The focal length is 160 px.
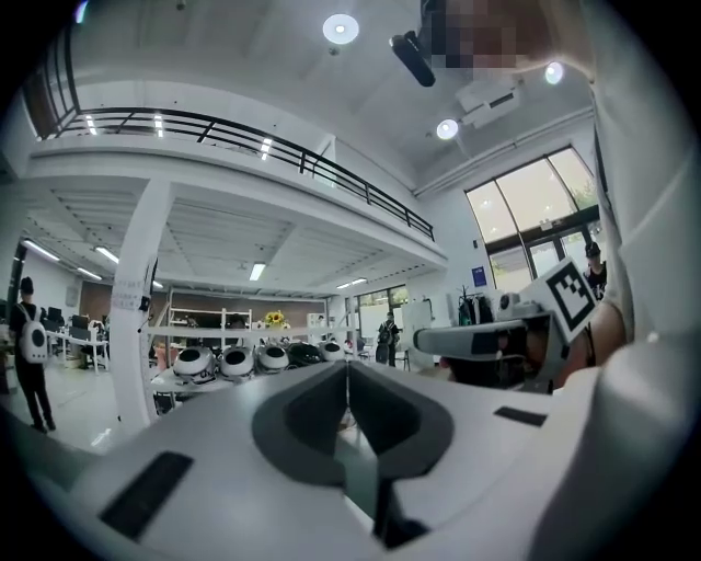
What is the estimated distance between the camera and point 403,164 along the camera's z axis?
4.345m

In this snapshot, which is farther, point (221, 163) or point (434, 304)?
point (434, 304)

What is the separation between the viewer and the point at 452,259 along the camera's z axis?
3998 mm

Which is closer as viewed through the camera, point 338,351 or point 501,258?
point 338,351

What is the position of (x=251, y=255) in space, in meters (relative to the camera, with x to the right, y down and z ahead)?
(-1.982, -0.496, 2.985)

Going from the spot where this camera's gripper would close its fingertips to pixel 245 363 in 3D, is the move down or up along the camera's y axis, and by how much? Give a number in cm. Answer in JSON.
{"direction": "down", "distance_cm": 64.8}

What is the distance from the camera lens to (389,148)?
3865 mm

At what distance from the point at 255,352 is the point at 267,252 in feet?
6.720

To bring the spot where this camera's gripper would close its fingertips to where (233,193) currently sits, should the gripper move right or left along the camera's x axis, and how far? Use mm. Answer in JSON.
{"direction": "left", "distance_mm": 1063}

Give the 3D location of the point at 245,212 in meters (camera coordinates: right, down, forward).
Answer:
(-1.337, -0.876, 1.811)

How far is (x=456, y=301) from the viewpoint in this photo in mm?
3712

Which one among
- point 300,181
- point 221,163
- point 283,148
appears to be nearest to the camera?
point 221,163

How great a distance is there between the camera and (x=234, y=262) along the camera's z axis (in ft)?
9.311

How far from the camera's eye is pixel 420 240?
10.253ft

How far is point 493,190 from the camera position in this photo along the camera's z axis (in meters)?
3.476

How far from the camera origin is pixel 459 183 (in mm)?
4146

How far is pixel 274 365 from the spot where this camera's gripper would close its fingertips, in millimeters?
1578

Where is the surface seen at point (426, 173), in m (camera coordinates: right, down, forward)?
(2.467, -3.500, 4.572)

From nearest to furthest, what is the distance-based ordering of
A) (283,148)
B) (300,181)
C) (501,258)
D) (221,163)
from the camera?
(221,163) → (300,181) → (283,148) → (501,258)

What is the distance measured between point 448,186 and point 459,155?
41.96 inches

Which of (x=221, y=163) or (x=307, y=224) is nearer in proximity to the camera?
(x=221, y=163)

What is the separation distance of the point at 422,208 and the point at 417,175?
3.839 ft

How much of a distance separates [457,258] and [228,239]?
5.073m

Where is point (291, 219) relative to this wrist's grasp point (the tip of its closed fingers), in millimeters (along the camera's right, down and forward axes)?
(-672, -741, 1628)

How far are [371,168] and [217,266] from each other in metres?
4.248

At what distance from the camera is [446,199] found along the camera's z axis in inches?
173.52

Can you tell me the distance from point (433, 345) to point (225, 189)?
5.919 ft
